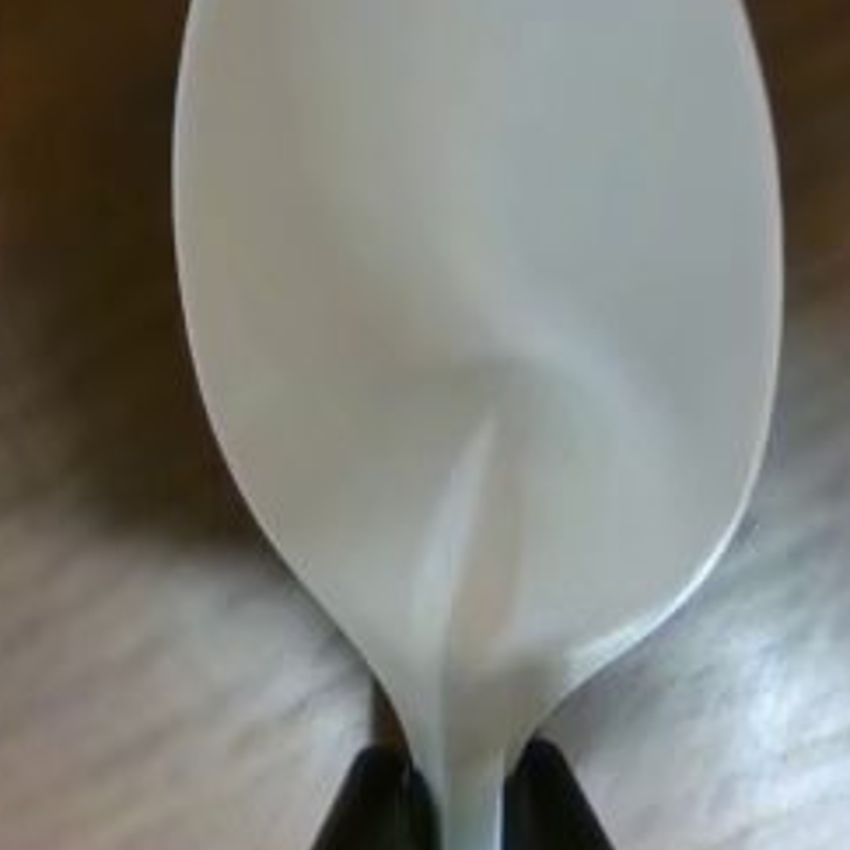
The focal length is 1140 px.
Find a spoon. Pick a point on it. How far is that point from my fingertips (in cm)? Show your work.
Where the fingertips would meet: pixel (438, 838), depth ≈ 9.5 cm
Spoon: pixel (477, 162), depth ≈ 8.1 cm
Ahead = object depth − fingertip depth = 8.1 − 9.5 = -1.4 cm
Right of the fingertips ≈ 0.3 cm
Down from the fingertips ≈ -5.3 cm
Distance = √(ahead² + right² + down²) = √((-1.4)² + 0.3² + (-5.3)²) = 5.5 cm
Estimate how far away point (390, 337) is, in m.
0.087
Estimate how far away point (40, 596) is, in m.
0.103
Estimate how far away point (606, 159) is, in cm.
8.1
